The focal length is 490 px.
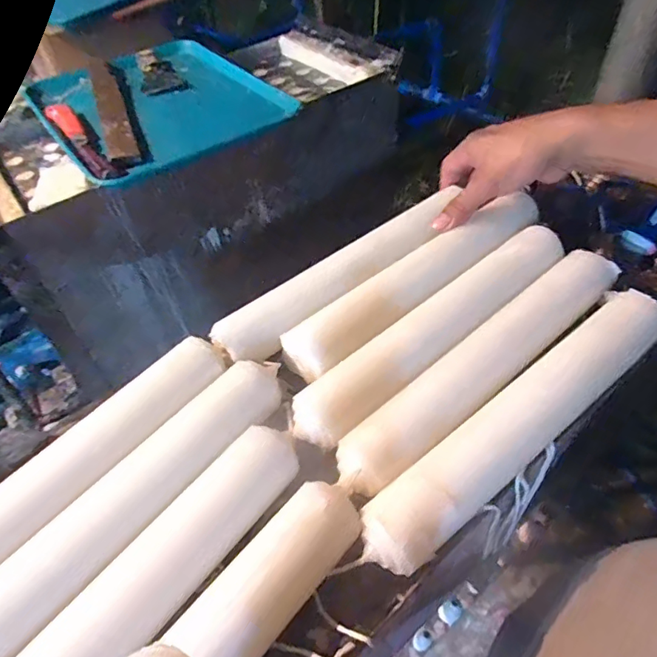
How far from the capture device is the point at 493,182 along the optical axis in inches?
17.32

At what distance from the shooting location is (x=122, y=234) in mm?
743

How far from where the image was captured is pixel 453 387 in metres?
0.36

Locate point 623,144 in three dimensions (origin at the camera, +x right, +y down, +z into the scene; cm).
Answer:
(23.2, -14.5, 38.2)

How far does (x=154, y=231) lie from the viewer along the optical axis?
0.78 meters

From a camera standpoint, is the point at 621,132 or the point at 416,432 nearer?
the point at 416,432

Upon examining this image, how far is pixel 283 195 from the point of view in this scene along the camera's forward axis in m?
0.92

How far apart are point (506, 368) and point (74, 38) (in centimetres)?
131.8

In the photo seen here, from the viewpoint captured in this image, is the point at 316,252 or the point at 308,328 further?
the point at 316,252

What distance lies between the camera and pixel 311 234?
100.6 centimetres

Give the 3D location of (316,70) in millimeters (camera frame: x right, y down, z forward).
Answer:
(-24, -519, 977)

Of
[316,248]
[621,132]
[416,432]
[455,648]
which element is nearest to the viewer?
[416,432]

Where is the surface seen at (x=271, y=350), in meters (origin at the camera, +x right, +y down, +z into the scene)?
(-0.047, 0.018, 0.400)

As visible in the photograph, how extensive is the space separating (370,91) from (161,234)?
457mm

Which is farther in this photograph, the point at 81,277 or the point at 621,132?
the point at 81,277

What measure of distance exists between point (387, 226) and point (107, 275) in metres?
0.51

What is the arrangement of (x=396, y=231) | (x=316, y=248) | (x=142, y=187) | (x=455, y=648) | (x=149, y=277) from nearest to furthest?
(x=396, y=231) < (x=142, y=187) < (x=149, y=277) < (x=316, y=248) < (x=455, y=648)

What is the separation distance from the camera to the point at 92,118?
80.5 cm

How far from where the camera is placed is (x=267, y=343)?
0.40 meters

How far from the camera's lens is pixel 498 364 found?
38.2 cm

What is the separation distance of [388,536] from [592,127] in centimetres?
34.5

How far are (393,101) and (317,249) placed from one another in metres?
0.32

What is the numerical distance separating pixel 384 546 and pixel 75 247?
25.13 inches
